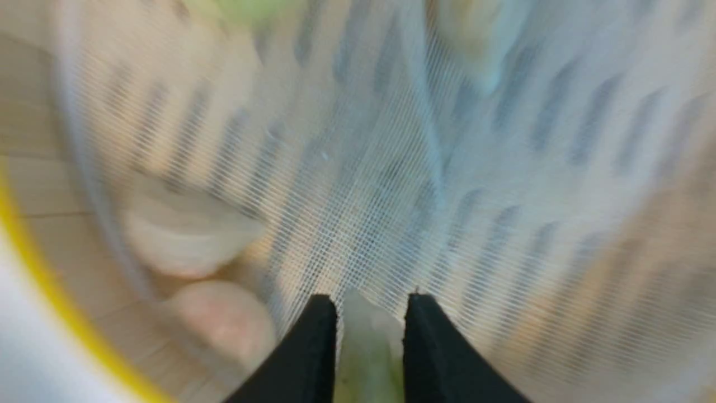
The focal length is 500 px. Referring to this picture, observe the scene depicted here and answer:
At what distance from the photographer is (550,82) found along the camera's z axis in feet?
0.495

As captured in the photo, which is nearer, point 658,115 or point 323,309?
point 323,309

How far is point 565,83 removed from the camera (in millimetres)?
151

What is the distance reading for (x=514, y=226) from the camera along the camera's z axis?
15.7 centimetres

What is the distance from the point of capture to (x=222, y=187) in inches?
6.33

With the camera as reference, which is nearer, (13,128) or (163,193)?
(13,128)

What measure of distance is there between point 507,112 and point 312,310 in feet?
0.288

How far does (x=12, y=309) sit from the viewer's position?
207mm

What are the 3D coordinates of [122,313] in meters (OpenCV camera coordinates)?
(-0.068, 0.030, 0.145)

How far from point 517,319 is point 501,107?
6.7 centimetres

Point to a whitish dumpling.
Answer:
[178,234]

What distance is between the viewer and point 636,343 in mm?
157

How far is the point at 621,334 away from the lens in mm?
158

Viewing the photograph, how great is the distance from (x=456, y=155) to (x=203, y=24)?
0.276 ft

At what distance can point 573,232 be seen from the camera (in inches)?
6.15

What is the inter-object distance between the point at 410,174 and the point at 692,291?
0.092m

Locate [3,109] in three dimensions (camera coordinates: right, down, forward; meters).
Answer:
(-0.094, -0.026, 0.134)

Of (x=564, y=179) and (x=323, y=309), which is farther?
(x=564, y=179)

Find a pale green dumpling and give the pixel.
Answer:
(366, 350)
